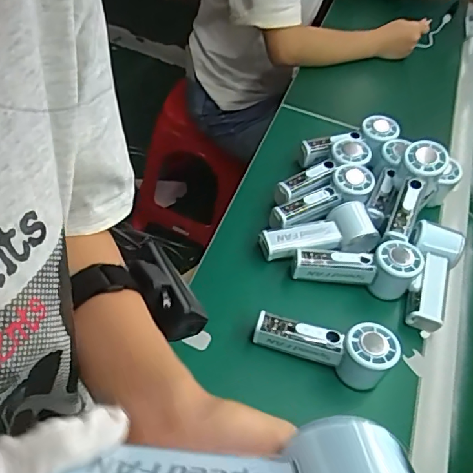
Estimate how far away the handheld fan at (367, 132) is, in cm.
77.2
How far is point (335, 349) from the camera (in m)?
0.542
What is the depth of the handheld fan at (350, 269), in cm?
64.8
